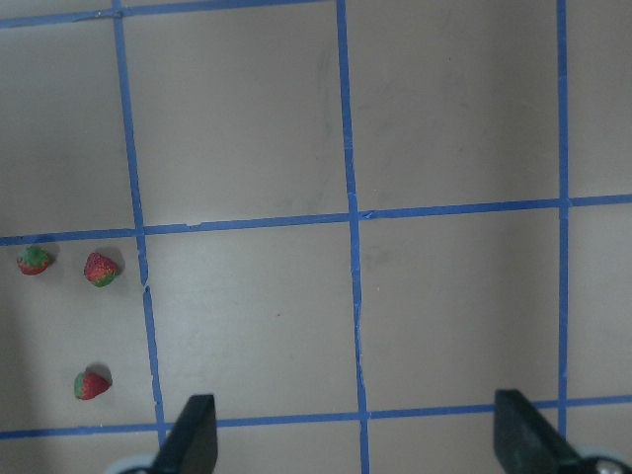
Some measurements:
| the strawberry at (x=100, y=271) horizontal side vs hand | left |
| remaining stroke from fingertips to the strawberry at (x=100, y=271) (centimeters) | 34 |
